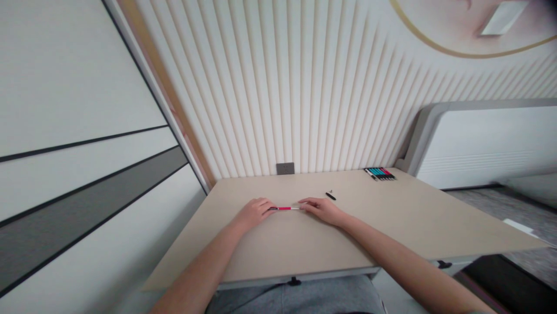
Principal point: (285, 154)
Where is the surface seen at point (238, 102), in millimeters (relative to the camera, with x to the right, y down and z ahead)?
(-172, -253, 501)

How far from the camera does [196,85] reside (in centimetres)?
45.9

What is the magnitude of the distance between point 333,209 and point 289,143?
0.373 metres

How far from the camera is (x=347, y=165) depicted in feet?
2.394

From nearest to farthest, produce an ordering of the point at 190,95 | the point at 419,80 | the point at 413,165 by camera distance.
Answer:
the point at 190,95 < the point at 419,80 < the point at 413,165

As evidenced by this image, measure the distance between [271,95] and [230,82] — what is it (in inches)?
5.57

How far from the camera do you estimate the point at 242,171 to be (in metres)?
0.679

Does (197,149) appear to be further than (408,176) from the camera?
No

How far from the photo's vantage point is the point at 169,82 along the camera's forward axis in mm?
443

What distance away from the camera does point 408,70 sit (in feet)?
1.636

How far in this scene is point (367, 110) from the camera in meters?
0.574

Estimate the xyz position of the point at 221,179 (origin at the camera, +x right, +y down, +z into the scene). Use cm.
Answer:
(-32.6, 16.6, 69.9)

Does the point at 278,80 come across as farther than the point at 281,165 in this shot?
No

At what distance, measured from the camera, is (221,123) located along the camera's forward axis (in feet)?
1.782

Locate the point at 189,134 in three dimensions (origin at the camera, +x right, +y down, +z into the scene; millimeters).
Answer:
(-388, -107, 559)

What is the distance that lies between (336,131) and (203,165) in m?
0.647

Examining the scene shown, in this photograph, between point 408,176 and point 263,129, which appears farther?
point 408,176

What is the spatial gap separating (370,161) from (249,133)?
642 millimetres

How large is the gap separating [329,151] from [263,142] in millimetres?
319

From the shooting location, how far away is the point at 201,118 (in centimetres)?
52.3

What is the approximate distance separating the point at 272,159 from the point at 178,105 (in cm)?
44.5

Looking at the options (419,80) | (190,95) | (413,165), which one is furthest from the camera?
(413,165)

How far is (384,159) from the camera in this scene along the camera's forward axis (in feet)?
2.432
